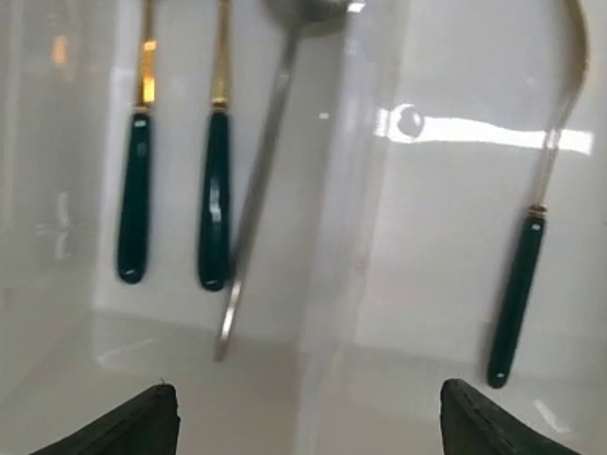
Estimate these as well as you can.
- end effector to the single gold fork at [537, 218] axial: 13.8 cm
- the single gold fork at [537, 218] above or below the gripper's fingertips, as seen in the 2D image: above
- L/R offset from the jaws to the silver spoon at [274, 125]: 2.0 cm left
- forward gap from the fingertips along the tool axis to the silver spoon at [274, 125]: 17.9 cm
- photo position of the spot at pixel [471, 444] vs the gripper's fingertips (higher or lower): lower
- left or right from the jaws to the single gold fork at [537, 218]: right
